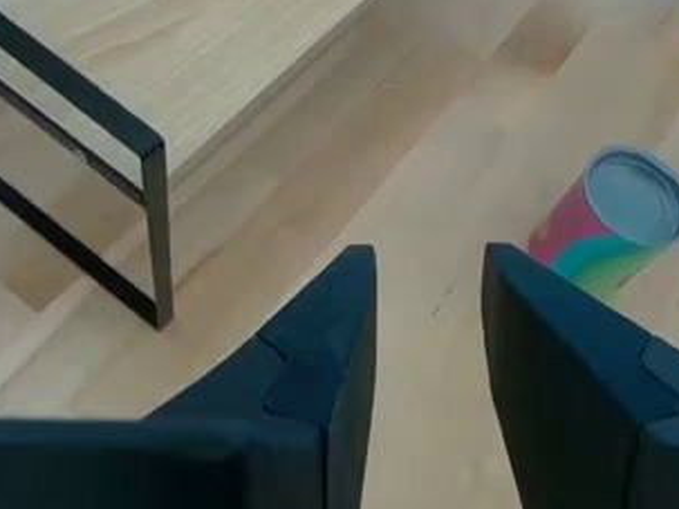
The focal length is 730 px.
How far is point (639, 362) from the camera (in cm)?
6.9
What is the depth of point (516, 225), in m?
0.475
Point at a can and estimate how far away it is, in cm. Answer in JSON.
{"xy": [621, 216], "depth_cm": 39.5}
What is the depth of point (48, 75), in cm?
25.8
